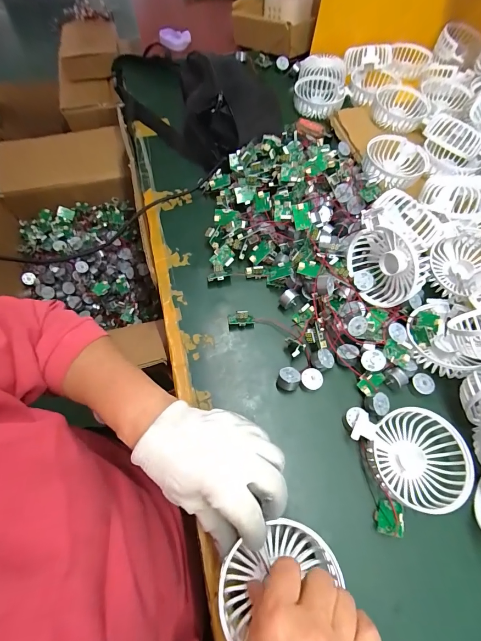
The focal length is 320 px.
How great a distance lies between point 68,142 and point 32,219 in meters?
0.19

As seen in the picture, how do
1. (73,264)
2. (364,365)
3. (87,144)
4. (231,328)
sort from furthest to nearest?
(87,144) > (73,264) > (231,328) > (364,365)

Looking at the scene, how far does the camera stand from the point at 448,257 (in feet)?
1.38

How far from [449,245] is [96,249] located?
1.946 feet

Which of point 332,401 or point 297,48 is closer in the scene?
point 332,401

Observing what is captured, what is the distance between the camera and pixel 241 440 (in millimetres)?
238

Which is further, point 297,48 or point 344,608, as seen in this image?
point 297,48

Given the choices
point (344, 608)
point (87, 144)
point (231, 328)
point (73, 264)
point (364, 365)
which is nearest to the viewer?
point (344, 608)

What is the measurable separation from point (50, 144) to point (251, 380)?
2.321ft

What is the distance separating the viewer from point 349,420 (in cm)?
32.6

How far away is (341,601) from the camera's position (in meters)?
0.20

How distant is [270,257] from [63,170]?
23.64 inches

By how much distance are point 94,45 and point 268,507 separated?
4.024 ft

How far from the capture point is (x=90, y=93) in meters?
1.02

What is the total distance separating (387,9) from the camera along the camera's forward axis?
628 millimetres

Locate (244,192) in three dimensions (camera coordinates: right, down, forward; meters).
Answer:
(0.006, -0.177, 0.446)

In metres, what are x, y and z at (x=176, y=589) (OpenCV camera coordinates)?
(-0.070, 0.295, 0.354)

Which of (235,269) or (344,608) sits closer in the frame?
(344,608)

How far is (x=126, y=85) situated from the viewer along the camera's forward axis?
630 millimetres

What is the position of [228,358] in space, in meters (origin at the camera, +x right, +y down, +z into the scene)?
(-0.014, 0.043, 0.365)

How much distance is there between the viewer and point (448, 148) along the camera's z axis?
490mm

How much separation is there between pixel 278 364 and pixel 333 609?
0.22m

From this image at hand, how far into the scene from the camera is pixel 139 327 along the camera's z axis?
1.583ft
